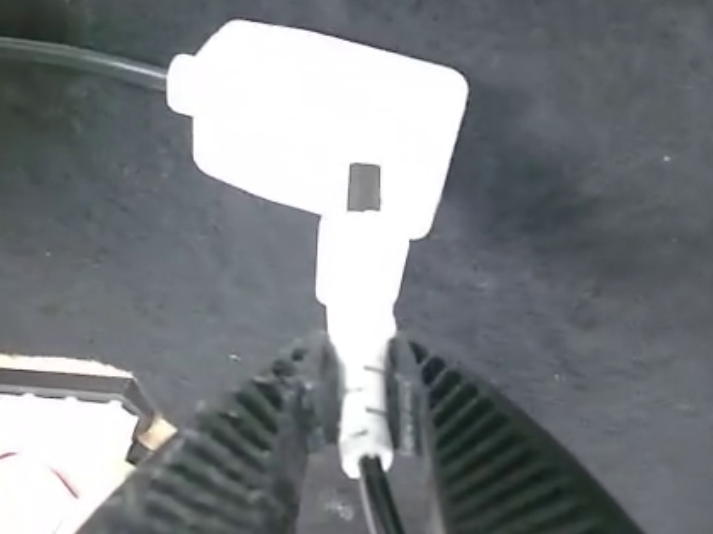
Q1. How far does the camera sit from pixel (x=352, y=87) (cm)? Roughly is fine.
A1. 14 cm.

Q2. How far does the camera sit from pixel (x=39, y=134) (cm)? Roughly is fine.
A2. 18 cm.

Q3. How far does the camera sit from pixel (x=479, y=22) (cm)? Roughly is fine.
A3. 14 cm.

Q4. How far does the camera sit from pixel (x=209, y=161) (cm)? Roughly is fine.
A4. 16 cm.

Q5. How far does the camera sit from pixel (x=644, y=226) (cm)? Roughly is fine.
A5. 16 cm.

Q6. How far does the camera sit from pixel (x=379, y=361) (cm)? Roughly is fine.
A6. 13 cm.

